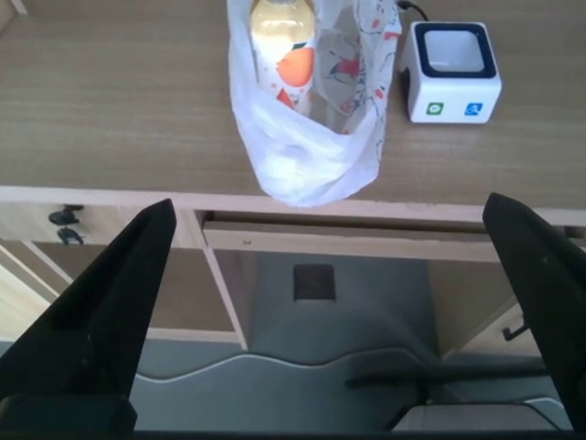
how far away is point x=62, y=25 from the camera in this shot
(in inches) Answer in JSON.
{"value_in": 23.4}

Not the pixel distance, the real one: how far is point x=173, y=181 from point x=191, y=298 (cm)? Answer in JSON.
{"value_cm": 59.4}

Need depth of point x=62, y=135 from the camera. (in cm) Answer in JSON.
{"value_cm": 46.6}

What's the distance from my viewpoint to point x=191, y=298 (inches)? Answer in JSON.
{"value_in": 37.9}

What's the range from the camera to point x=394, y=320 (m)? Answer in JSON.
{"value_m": 1.059}

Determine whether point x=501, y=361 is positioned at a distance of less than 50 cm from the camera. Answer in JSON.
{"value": false}

